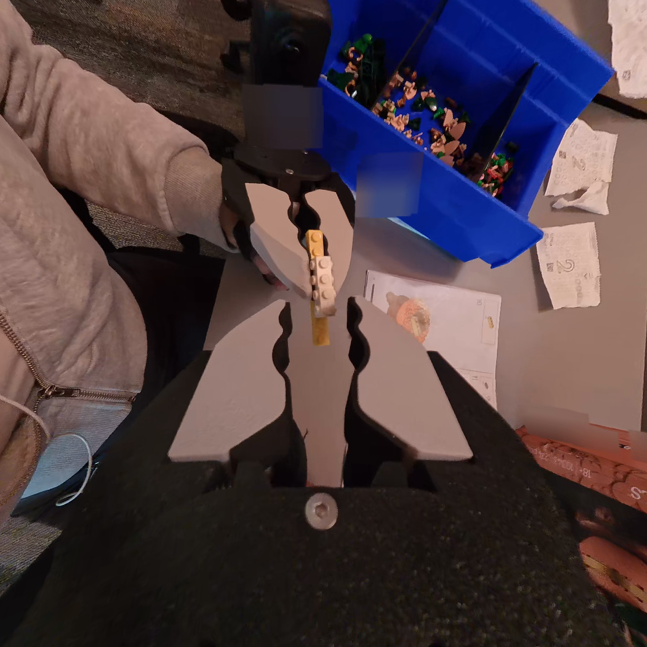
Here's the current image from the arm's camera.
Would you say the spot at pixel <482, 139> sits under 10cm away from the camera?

No.

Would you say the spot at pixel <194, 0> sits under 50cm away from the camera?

No.

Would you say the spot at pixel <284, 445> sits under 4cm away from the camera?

No.

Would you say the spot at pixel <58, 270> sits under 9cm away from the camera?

No.

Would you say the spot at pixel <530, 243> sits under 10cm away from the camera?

No.

